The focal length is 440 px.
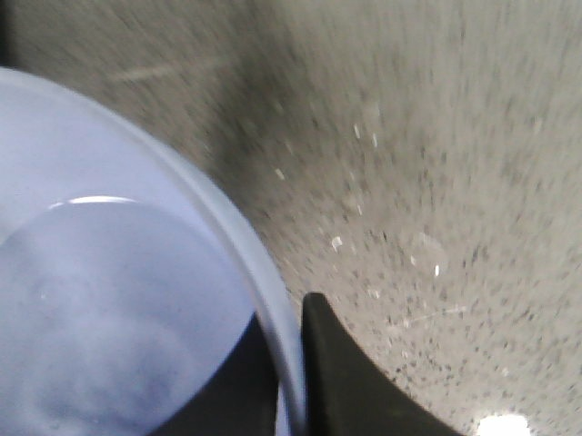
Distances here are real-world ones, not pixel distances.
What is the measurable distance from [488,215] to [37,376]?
0.195m

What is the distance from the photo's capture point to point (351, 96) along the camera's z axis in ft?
0.721

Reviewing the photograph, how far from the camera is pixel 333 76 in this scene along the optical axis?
0.727 ft

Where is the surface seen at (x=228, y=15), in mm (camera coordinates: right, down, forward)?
(-34, -100, 232)

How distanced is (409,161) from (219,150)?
0.096 meters

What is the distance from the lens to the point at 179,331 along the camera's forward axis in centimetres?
15.0

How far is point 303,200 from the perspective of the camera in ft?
0.729

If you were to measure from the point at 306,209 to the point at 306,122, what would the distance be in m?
0.044

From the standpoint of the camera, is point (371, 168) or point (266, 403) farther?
point (371, 168)

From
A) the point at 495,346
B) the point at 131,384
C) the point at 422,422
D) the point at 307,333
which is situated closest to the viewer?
the point at 422,422

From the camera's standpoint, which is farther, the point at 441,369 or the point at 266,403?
the point at 441,369

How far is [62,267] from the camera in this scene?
6.14 inches

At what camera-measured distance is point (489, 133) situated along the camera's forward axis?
208 millimetres

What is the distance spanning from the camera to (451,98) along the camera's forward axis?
0.212 meters

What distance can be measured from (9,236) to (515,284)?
20.6 cm

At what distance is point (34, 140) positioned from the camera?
0.146 meters

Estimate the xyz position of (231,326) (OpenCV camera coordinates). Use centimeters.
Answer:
(-2.1, 3.9, 14.6)

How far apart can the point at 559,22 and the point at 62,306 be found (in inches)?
9.43

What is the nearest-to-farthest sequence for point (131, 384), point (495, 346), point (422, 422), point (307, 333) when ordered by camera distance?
point (422, 422) < point (307, 333) < point (131, 384) < point (495, 346)

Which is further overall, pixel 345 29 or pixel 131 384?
pixel 345 29

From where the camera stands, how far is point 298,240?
0.222 m

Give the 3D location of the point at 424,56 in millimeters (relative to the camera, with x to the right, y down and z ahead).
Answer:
(62, -73, 214)

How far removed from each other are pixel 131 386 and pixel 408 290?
127mm
